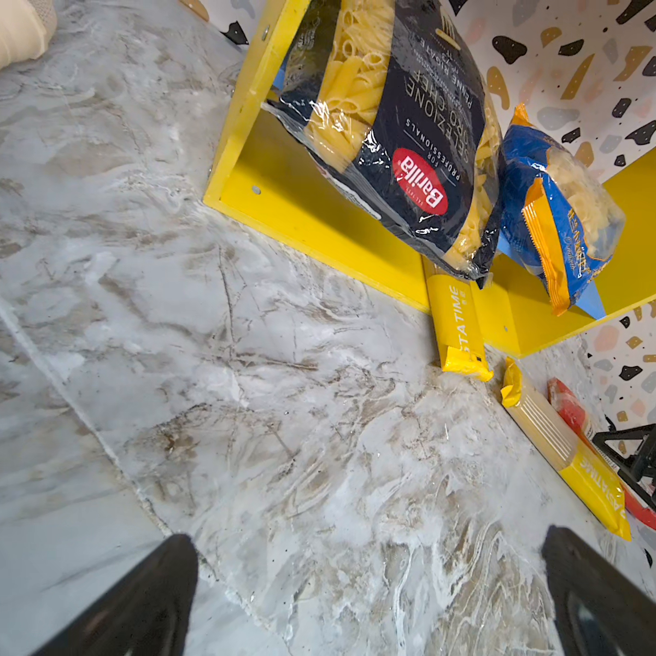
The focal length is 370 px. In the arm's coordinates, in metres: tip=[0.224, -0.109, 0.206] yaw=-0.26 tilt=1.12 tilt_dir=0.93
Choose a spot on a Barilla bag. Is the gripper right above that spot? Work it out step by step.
Barilla bag: pixel (385, 103)
Where the gripper would land: (174, 569)
Error right in the picture ≈ 0.025 m
Error up in the picture ≈ 0.246 m
Picture right, in the arm's axes = (cos(yaw), sin(yaw)) = (cos(-0.26), sin(-0.26)) = (0.966, -0.257)
Picture up, in the arm's axes = (-sin(yaw), cos(yaw)) = (0.257, 0.966)
Move = error right × picture right + error up × picture up = 0.025 × (0.966, -0.257) + 0.246 × (0.257, 0.966) = (0.087, 0.231) m
New position = tip + move = (0.224, -0.109) + (0.087, 0.231) = (0.311, 0.122) m
Distance to move = √(0.087² + 0.231²) = 0.247 m
Lined up (within 0.02 m)? 0.247 ≥ 0.02, so no
